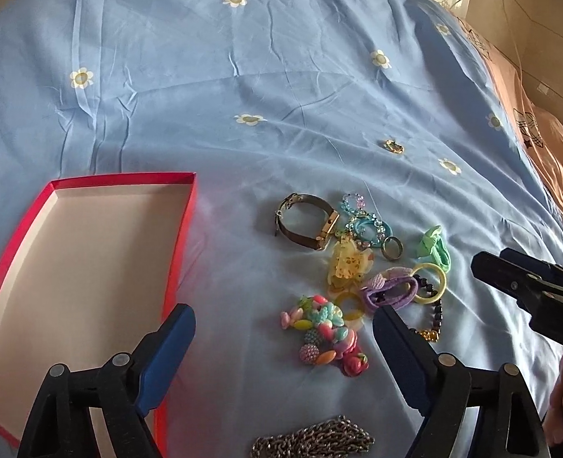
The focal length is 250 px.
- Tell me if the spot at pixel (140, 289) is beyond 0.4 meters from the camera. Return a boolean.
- False
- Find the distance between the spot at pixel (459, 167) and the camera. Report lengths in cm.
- About 35.4 centimeters.
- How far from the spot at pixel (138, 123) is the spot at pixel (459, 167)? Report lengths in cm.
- About 54.5 centimeters.
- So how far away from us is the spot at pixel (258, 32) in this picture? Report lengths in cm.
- About 37.9 centimeters.
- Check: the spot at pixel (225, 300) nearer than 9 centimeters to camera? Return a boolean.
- False
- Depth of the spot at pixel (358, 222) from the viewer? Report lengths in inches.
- About 9.5 inches.
